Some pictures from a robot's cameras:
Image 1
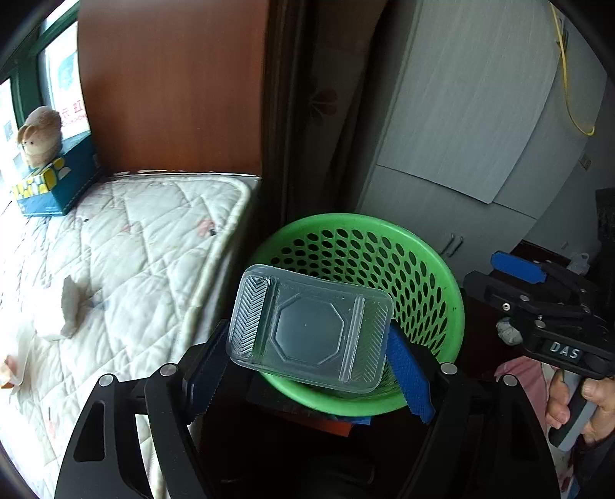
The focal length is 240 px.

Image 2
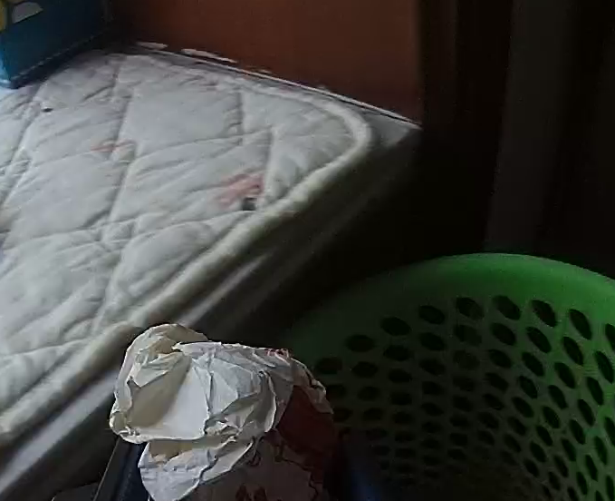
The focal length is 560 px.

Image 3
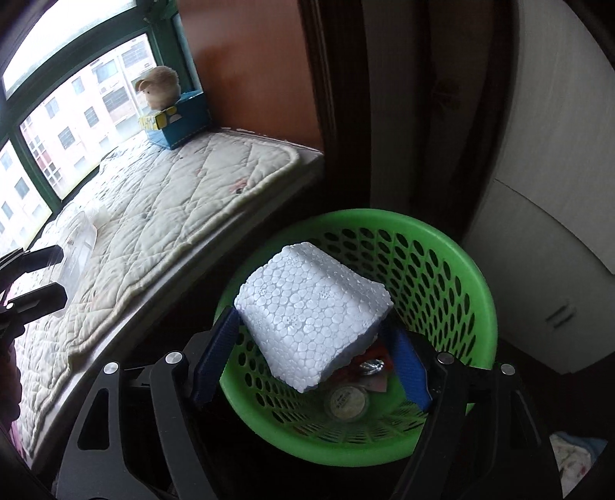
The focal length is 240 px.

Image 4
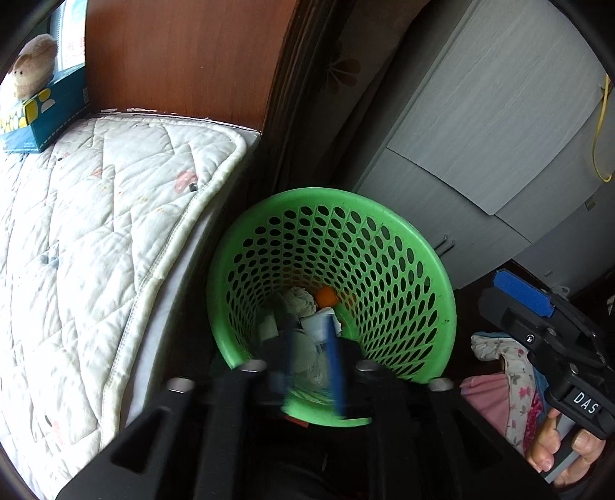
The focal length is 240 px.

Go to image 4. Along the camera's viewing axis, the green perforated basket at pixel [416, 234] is 28.3 cm out.
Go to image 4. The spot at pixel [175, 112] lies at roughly 21.1 cm from the camera.
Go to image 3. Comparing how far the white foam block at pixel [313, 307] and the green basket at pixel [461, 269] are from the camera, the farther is the green basket.
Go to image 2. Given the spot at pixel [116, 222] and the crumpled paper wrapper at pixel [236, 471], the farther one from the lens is the spot at pixel [116, 222].
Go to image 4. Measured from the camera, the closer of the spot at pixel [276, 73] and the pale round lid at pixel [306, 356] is the spot at pixel [276, 73].
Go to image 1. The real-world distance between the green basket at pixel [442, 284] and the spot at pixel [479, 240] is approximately 55.6 cm.
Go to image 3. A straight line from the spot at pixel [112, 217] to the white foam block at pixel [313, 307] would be 40.0 cm long.
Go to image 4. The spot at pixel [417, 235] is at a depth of 28.2 cm.
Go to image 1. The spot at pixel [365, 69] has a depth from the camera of 40.3 cm.
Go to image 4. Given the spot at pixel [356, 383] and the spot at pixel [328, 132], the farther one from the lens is the spot at pixel [328, 132].
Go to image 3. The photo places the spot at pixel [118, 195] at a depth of 34.9 cm.
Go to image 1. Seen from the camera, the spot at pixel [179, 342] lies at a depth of 15.7 cm.
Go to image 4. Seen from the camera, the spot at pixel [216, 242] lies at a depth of 22.0 cm.
